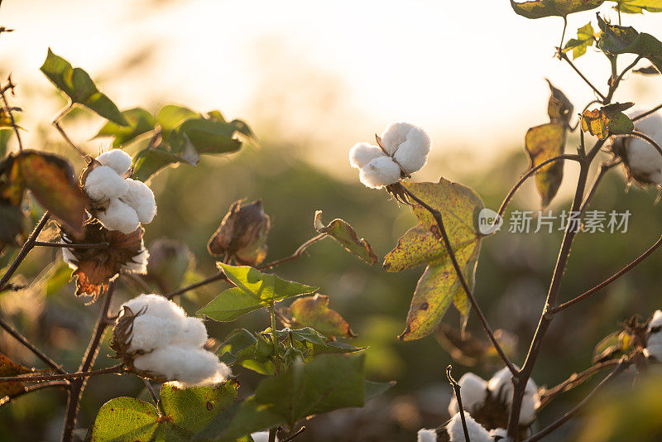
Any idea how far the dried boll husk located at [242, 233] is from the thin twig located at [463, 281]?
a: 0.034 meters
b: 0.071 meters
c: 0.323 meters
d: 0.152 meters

d: 0.152 meters

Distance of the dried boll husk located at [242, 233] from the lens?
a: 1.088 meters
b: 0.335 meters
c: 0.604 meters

c: 0.604 meters

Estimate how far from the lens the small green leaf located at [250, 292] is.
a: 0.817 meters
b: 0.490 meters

b: 0.490 meters

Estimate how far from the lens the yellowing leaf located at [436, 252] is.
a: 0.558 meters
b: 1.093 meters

a: 0.558 meters

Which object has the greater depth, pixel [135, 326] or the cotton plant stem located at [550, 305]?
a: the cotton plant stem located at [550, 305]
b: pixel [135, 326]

a: the cotton plant stem located at [550, 305]

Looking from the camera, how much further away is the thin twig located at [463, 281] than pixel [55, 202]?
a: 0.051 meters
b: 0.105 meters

b: 0.105 meters

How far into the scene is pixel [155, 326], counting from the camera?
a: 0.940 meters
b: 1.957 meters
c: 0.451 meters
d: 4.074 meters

c: 0.451 meters

